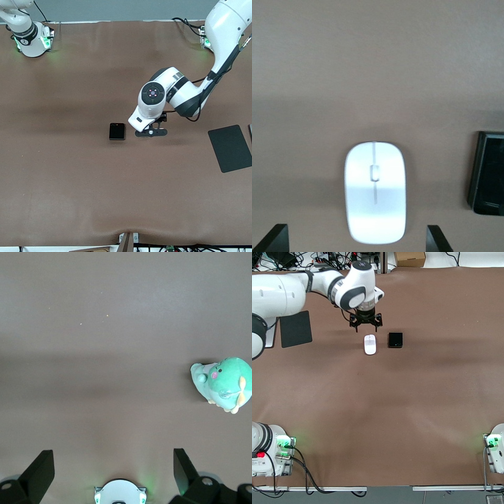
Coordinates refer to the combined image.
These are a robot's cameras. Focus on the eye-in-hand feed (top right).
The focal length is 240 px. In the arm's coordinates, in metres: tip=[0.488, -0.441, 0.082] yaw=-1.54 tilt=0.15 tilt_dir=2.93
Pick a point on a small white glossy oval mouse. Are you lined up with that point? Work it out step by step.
Small white glossy oval mouse: pixel (375, 192)
Going straight down, the gripper lands at: (363, 198)
Gap right in the picture ≈ 0.011 m
Gap up in the picture ≈ 0.007 m
Picture right, in the arm's axes = (cos(yaw), sin(yaw)) = (cos(-1.54), sin(-1.54)) = (0.031, -1.000)
Picture up, in the arm's axes = (-sin(yaw), cos(yaw)) = (1.000, 0.031)
Move = gap right * picture right + gap up * picture up = 0.011 * (0.031, -1.000) + 0.007 * (1.000, 0.031) = (0.007, -0.011) m
New position = tip + move = (0.488, -0.441) + (0.007, -0.011) = (0.495, -0.452) m
Length of the move = sqrt(0.007^2 + (-0.011)^2) = 0.013 m
Lined up (within 0.02 m)? 0.013 < 0.02, so yes
